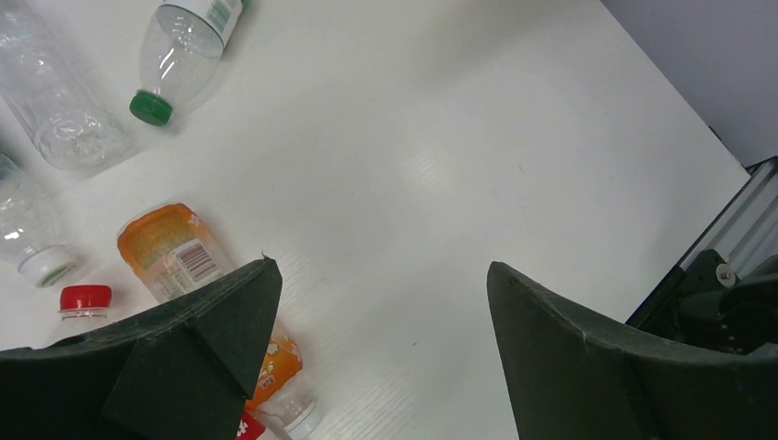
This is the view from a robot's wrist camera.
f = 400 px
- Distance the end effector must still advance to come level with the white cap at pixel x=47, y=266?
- 3.3 inches.
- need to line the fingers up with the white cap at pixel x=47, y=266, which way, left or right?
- Left.
